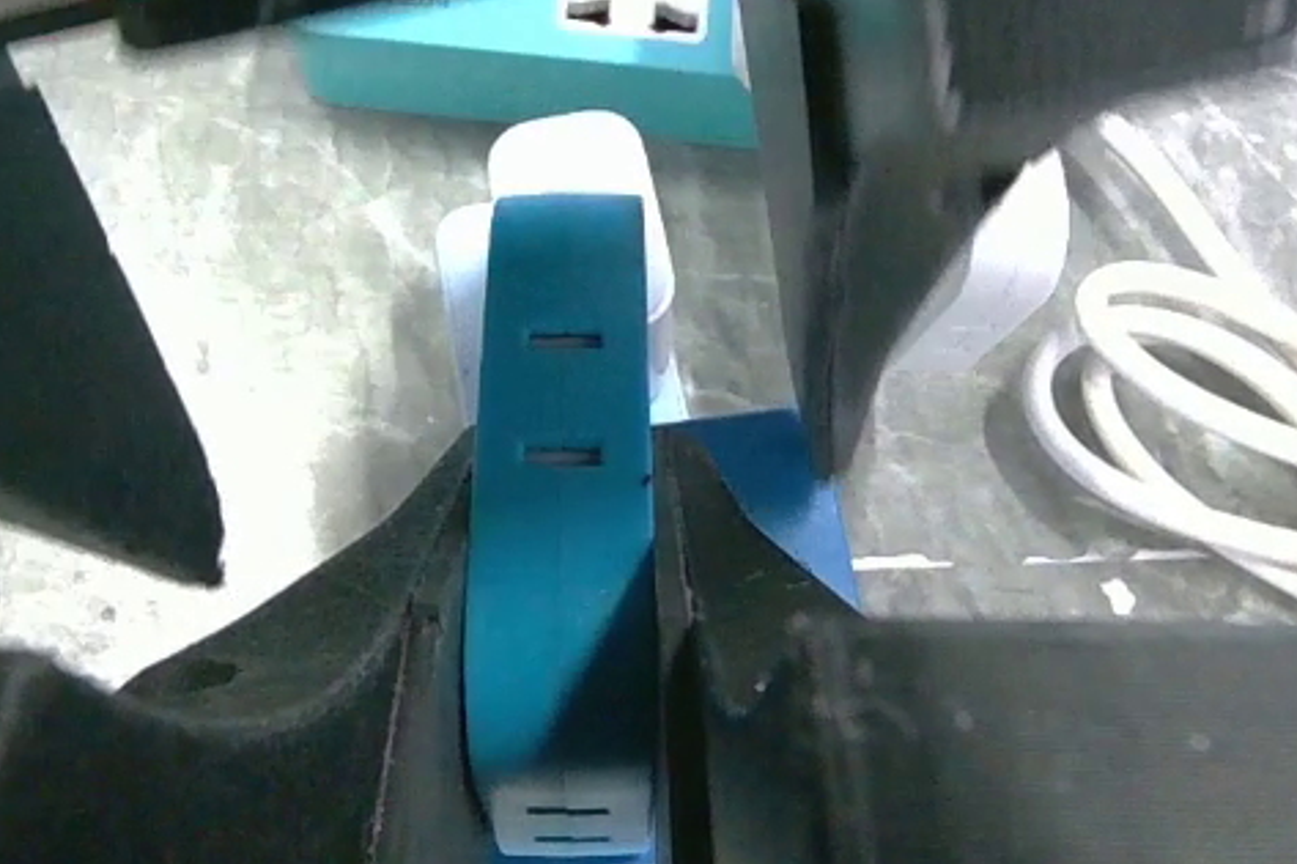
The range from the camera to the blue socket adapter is 4.3 inches.
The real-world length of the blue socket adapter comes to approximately 2.6 inches.
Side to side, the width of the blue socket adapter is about 0.6 inches.
